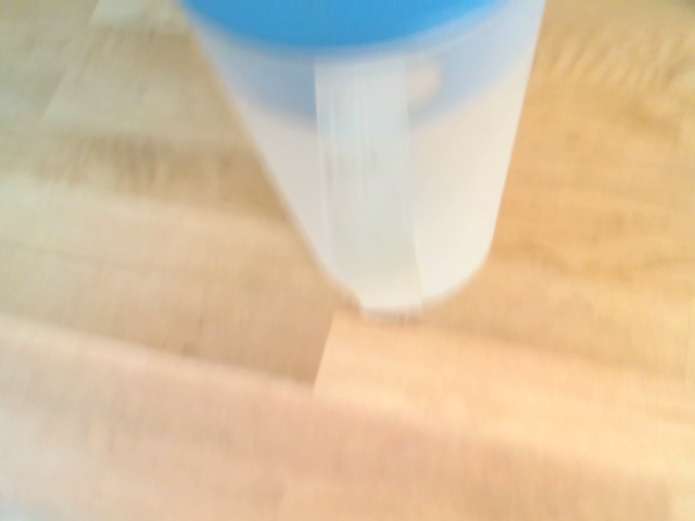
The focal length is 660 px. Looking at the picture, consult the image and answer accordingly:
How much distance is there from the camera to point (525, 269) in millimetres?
383

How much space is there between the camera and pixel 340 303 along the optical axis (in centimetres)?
38.8

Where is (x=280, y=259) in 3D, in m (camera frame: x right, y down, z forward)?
(-0.042, 0.003, 0.403)

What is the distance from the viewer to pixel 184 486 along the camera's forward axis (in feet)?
1.18

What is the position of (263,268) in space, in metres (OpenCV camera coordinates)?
(-0.052, 0.009, 0.402)

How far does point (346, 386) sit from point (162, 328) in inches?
4.63

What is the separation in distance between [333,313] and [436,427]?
0.09 metres

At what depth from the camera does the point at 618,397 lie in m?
0.35

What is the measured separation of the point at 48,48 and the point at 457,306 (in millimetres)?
353

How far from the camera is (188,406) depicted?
0.38 meters

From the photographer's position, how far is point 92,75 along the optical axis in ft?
1.55

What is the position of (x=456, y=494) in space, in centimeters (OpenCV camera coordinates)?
(5.5, 12.3, 34.1)

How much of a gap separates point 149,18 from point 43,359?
0.26 metres

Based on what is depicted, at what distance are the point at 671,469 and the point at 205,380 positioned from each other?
0.826 ft

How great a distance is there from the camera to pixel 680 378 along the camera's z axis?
352mm

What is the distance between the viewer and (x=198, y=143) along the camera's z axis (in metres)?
0.44

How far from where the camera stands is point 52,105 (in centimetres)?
46.6

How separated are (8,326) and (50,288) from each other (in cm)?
3.3
